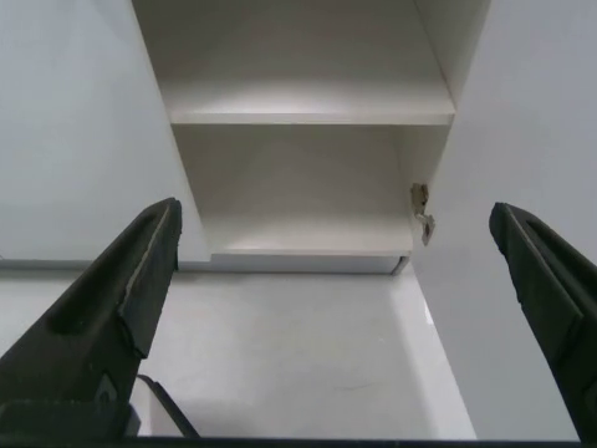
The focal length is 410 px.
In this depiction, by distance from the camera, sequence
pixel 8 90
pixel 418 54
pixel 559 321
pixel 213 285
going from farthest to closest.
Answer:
pixel 213 285 → pixel 418 54 → pixel 8 90 → pixel 559 321

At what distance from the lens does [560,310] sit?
0.284ft

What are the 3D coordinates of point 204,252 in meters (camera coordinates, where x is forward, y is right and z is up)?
(0.728, -0.168, -0.049)

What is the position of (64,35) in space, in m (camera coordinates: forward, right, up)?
(0.432, -0.248, 0.199)

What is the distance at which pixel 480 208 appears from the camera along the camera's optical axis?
478mm

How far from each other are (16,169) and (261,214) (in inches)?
15.41

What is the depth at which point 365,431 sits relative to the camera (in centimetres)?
65.0

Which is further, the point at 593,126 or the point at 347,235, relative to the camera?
the point at 347,235

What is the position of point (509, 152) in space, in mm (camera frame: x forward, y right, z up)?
(411, 215, 73)

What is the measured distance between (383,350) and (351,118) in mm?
426

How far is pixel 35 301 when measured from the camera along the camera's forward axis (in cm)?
82.5

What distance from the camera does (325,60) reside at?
2.042 feet

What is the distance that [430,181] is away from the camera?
0.633m

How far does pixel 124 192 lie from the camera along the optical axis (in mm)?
617

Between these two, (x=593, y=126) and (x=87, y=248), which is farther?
(x=87, y=248)

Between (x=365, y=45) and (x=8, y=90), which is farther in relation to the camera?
(x=365, y=45)

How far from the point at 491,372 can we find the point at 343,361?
284 millimetres

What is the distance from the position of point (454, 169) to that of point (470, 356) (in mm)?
254

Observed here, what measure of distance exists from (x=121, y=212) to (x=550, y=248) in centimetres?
65.4

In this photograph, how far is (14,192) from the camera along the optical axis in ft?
2.057

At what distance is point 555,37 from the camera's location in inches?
13.02

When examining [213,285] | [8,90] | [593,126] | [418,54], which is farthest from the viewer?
[213,285]

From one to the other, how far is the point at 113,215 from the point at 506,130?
0.574 metres
